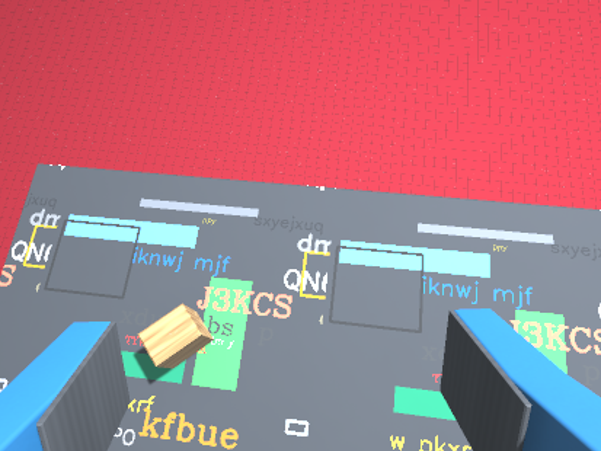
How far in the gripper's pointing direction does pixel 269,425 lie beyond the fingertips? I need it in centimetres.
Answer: 18 centimetres from the fingertips.
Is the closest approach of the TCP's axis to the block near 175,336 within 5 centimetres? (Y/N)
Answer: N
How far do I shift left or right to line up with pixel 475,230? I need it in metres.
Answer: For pixel 475,230: 0.17 metres to the right.
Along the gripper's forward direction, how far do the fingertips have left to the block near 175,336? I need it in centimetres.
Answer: 19 centimetres more.
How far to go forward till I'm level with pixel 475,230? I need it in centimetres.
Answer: 26 centimetres along the approach axis.
